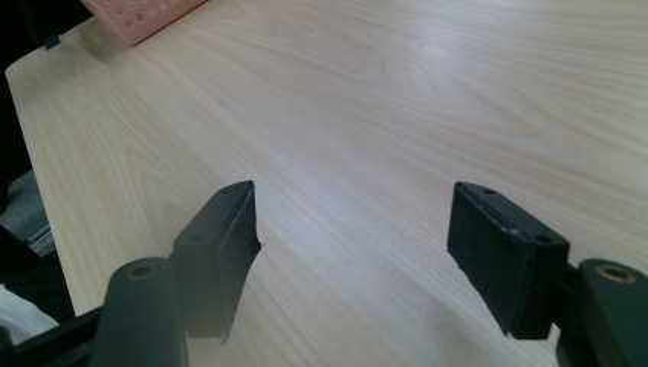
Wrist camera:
- depth to the spot at (x=263, y=337) (m): 0.150
- excess range of the spot at (x=249, y=83) relative to the spot at (x=512, y=196) (m): 0.119
- camera-nearest of the spot at (x=609, y=138) and the spot at (x=222, y=61): spot at (x=609, y=138)
- the spot at (x=609, y=138) / the spot at (x=263, y=337) distance (m): 0.193
- nearer item, the spot at (x=230, y=288) vs the spot at (x=404, y=95): spot at (x=230, y=288)
- the spot at (x=512, y=196)–the spot at (x=404, y=95) distance (m): 0.097
